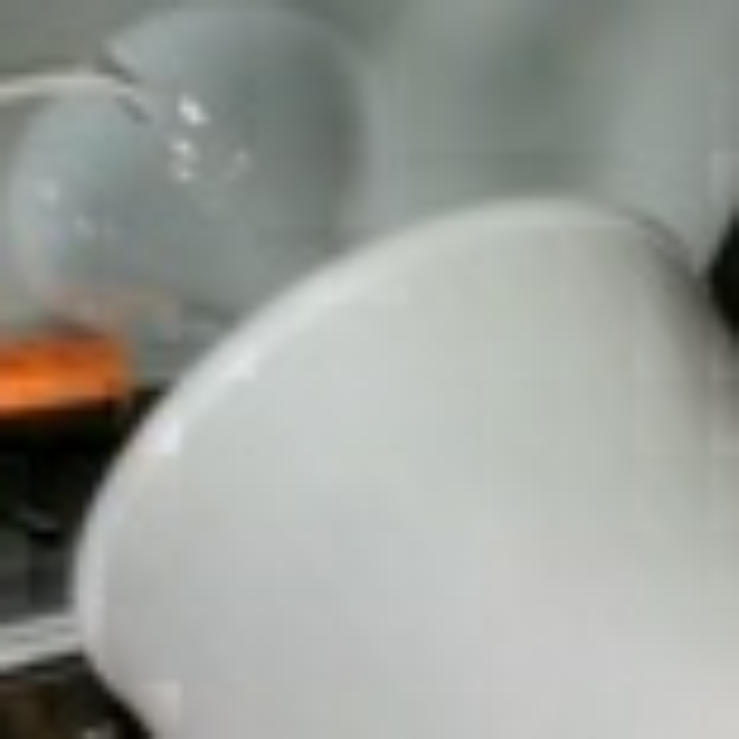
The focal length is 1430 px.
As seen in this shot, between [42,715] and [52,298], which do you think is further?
[42,715]

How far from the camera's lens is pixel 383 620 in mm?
288

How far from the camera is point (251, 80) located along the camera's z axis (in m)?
0.45

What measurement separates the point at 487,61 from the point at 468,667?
274mm

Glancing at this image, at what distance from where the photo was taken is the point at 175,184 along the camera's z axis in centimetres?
45.7

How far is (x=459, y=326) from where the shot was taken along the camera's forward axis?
29.4 centimetres

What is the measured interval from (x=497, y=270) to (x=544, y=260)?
0.01 m

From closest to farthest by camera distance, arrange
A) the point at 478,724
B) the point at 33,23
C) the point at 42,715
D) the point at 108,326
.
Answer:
the point at 478,724 < the point at 33,23 < the point at 108,326 < the point at 42,715

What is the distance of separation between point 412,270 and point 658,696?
0.10 meters

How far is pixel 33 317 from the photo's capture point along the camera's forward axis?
0.47 meters

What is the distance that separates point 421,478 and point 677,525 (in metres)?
0.05

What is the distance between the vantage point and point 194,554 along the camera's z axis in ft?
0.98

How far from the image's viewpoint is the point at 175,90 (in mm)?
440

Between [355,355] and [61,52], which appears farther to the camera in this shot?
[61,52]

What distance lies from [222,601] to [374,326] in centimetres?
6.5

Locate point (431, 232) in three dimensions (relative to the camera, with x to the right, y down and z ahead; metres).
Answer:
(0.013, -0.029, 0.300)

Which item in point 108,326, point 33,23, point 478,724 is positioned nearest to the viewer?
point 478,724

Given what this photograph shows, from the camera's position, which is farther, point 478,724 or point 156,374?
point 156,374

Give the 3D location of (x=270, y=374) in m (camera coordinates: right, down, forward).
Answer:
(-0.020, 0.001, 0.291)

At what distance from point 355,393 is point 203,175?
0.19m

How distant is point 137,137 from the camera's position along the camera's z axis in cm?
44.2

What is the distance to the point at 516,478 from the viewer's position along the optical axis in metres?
0.29

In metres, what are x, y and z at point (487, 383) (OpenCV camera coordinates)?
(0.024, 0.003, 0.292)
